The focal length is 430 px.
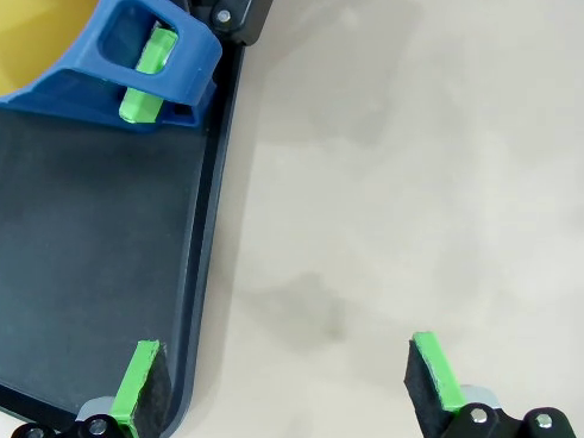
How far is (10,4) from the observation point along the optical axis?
142 millimetres

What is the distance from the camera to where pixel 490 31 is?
221 mm

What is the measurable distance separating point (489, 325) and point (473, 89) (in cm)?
13.4

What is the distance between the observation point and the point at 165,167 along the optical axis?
0.228m

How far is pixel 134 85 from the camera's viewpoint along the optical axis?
5.00 inches

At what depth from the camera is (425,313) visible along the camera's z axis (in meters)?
0.225

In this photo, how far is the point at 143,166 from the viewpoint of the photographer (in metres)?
0.228

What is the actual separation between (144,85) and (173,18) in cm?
2.4

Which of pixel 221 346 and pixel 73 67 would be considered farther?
pixel 221 346

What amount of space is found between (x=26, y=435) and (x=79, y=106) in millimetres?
117

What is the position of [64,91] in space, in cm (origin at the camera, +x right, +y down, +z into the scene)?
(-7.7, -4.4, 12.9)

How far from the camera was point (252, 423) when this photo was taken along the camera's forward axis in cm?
23.0

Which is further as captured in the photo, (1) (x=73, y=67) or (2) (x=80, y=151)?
(2) (x=80, y=151)

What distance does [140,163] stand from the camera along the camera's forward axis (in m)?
0.229

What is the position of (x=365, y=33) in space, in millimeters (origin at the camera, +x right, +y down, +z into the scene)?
(41, -104, 225)

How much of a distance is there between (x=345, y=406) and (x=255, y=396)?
52 mm

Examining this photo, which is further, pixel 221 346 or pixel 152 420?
pixel 221 346
